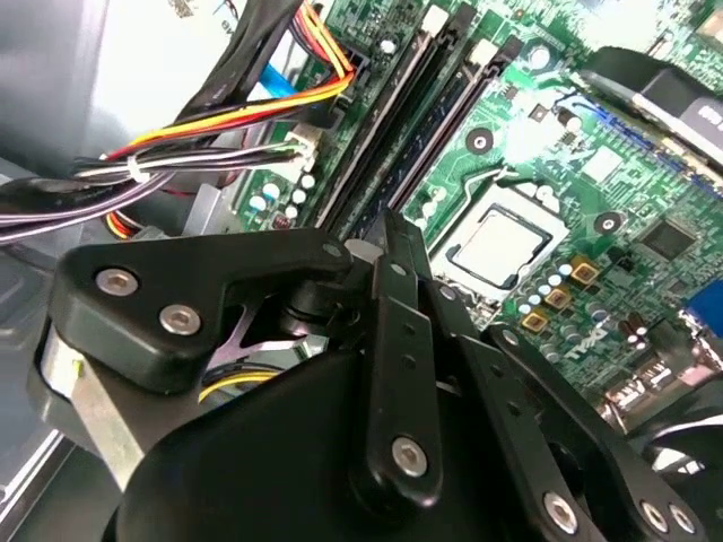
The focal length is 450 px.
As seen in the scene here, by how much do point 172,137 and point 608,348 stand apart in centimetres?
24.5

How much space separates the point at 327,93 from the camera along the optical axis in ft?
0.506

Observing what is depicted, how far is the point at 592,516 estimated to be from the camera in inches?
3.42

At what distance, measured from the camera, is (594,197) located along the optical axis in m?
0.203

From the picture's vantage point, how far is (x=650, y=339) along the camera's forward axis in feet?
0.787

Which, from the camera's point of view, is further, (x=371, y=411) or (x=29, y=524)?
(x=29, y=524)

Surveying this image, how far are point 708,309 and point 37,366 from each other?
270 millimetres

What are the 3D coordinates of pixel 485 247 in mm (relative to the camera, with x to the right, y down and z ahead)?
(60, -9, 216)

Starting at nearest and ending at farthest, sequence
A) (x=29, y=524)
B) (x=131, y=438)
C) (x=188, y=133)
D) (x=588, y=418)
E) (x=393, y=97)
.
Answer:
(x=131, y=438), (x=588, y=418), (x=188, y=133), (x=393, y=97), (x=29, y=524)

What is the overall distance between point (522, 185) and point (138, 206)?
0.642 feet

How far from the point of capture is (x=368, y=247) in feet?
0.472

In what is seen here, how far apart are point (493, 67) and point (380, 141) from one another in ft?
0.174

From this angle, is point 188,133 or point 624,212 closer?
point 188,133

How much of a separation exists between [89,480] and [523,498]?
0.777 ft

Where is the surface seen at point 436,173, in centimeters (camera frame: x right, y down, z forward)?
(3.5, -4.3, 20.3)

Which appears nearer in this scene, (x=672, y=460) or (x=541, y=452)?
(x=541, y=452)

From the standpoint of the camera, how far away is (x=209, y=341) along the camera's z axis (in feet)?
0.242

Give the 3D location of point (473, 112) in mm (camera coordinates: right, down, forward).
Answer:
(48, -65, 187)

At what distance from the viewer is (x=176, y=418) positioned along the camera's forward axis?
0.233ft

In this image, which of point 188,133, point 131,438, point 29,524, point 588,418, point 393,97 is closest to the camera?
point 131,438

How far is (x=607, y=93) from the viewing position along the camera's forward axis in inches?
5.60

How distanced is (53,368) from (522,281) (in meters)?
0.200

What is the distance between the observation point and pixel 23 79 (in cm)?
21.3
